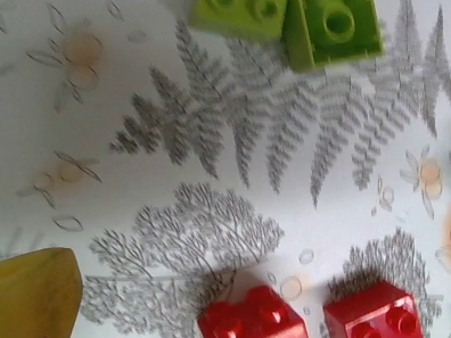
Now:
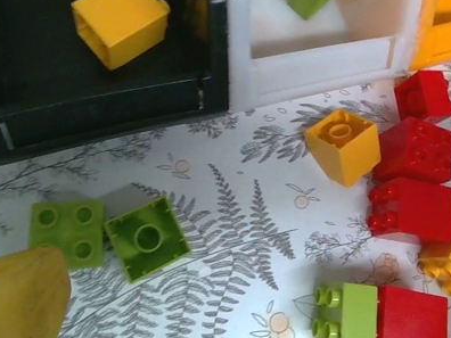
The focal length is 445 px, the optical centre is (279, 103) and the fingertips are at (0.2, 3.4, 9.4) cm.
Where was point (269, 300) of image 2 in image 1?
[425, 145]
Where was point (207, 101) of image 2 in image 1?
out of view
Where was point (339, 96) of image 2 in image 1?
out of view
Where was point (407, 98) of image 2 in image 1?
out of view
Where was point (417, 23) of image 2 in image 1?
out of view
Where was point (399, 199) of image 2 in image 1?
out of view
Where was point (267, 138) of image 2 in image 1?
out of view
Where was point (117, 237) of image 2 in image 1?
[307, 9]
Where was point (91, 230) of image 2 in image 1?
out of view
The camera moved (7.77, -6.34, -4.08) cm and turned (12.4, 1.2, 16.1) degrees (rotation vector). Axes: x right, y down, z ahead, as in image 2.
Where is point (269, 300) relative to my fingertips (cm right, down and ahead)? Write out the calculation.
In image 1: (425, 145)
Lens distortion: small
Corrected for the turn = (425, 145) rotated by (-12.4, -1.2, -16.1) degrees = (439, 201)
Parallax in x = 439 − 269 = 170 px
Pixels from centre = 439 − 279 = 160 px
Depth = (focal length × move right − pixels from centre × move ahead) / parallax = (445 × 7.77 − 160 × (-4.08)) / 170 = (3457.65 − (-652.8)) / 170 = 4110.45 / 170 = 24.2 cm
Right of the camera = (x − centre x) × depth / focal length = (269 − 279) × 24.2 / 445 = -0.5 cm
Down from the camera = (y − centre y) × depth / focal length = (300 − 103) × 24.2 / 445 = 10.7 cm
From the fingertips = (right, down, depth) − fingertips = (-0.5, 10.7, 24.2) − (0.2, 3.4, 9.4) = (-0.7, 7.3, 14.8) cm
Between the fingers? no
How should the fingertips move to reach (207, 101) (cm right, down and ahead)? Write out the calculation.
In image 1: out of view, so can't triangulate
Depth ≈ 23.1 cm
Right of the camera = (x − centre x) × depth / focal length = (207 − 279) × 23.1 / 445 = -3.7 cm
Down from the camera = (y − centre y) × depth / focal length = (101 − 103) × 23.1 / 445 = -0.1 cm
From the fingertips = (right, down, depth) − fingertips = (-3.7, -0.1, 23.1) − (0.2, 3.4, 9.4) = (-3.9, -3.5, 13.7) cm
Between the fingers? no
